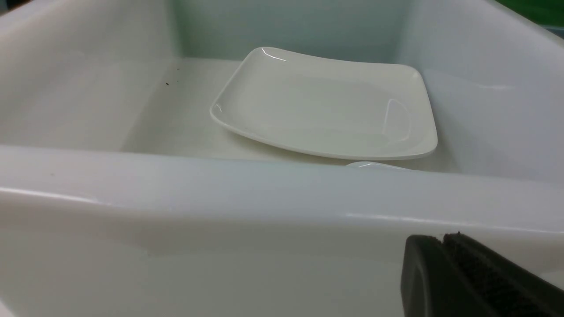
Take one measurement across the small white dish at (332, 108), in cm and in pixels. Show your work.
Physical size ~ 24.7 cm
Opposite edges: (221, 92), (433, 120)
Size in the image = sqrt((433 - 221)**2 + (120 - 92)**2) = 214 px
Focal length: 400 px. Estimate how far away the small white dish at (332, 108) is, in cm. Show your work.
Distance from the camera = focal length * physical size / size in the image = 400 * 24.7 / 214 = 46.2 cm
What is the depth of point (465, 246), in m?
0.106
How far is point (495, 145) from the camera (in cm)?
34.5
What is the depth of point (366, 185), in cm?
13.9
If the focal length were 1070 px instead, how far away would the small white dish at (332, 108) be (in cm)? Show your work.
Distance from the camera = focal length * physical size / size in the image = 1070 * 24.7 / 214 = 123.5 cm
